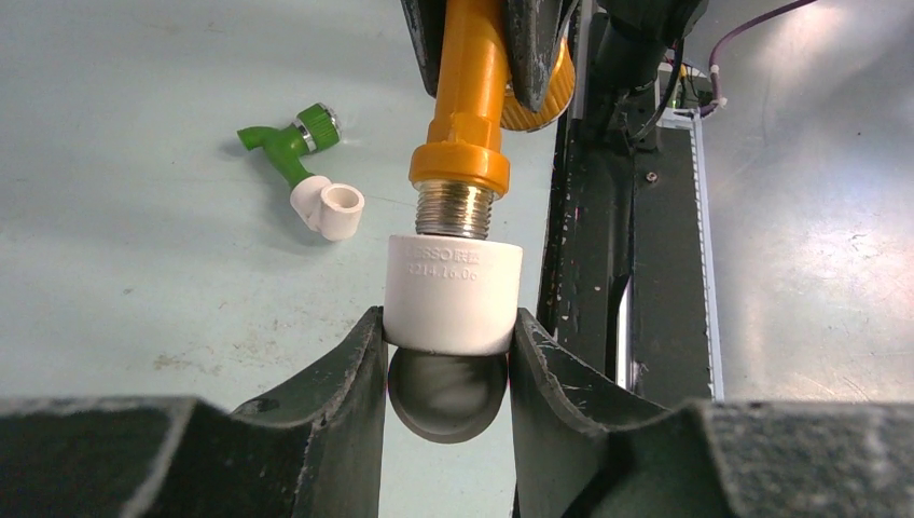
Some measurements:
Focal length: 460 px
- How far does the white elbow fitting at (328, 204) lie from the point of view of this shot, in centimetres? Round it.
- ~35 centimetres
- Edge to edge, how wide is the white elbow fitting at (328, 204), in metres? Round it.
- ~0.04 metres
